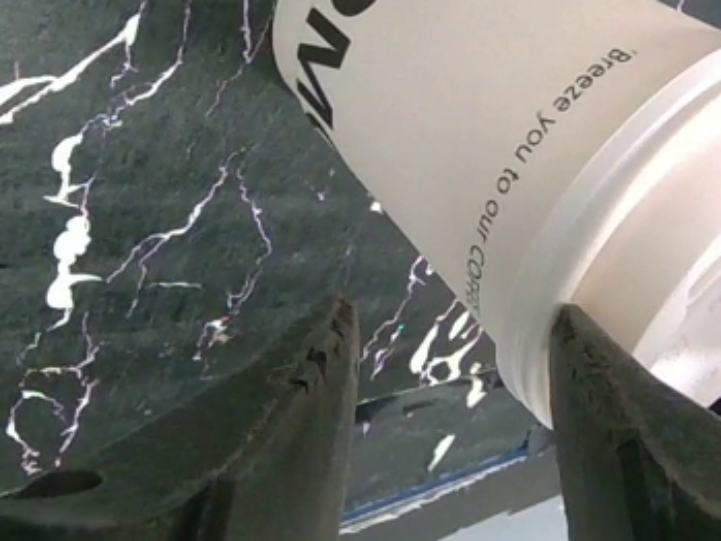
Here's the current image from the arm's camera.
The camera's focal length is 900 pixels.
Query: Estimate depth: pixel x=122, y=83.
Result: About 20.4 centimeters from the camera.
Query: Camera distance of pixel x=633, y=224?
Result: Roughly 13.7 centimeters from the viewpoint.
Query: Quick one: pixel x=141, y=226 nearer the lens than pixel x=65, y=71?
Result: No.
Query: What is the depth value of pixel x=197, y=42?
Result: Around 20.8 centimeters.
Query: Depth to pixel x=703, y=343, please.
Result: 16.4 centimeters, roughly.
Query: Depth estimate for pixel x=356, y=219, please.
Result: 28.5 centimeters, roughly.
